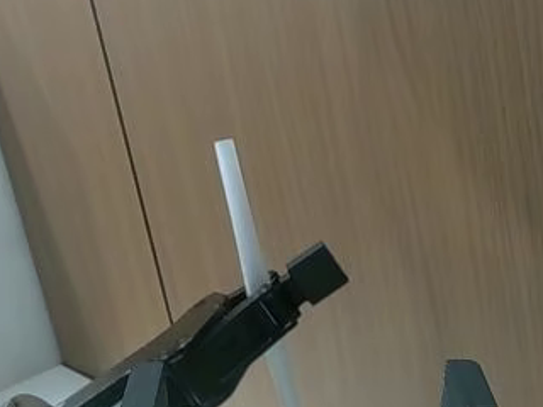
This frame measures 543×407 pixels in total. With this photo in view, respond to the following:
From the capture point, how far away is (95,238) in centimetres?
73.7

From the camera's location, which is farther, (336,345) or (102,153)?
(102,153)

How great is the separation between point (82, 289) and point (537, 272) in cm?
60.8

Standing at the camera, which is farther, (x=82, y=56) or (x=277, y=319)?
(x=82, y=56)

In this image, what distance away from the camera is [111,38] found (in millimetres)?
587

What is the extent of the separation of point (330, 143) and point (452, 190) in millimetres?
90

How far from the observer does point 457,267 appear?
365mm

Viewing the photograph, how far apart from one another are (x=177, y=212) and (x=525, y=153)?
0.337 metres

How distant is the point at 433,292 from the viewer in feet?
1.257

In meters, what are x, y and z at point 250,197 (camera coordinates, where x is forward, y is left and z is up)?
(0.495, 0.016, 0.004)

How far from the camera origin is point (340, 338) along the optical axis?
0.458 meters

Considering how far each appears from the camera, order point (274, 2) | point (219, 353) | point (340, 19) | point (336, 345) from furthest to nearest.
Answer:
point (336, 345)
point (274, 2)
point (340, 19)
point (219, 353)

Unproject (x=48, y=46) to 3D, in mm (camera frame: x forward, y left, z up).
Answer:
(692, 230, 161)

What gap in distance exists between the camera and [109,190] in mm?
676

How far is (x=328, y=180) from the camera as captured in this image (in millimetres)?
425

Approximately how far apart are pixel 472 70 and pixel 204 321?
17.8 cm

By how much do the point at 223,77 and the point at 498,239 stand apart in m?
0.232

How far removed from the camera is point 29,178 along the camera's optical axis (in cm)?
84.8

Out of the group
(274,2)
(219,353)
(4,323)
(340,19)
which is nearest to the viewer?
(219,353)

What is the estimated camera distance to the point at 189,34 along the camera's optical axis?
1.631 ft

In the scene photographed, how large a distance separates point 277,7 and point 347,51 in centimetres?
6.2

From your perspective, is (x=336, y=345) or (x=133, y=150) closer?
(x=336, y=345)

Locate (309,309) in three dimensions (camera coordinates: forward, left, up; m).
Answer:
(0.477, -0.027, -0.077)
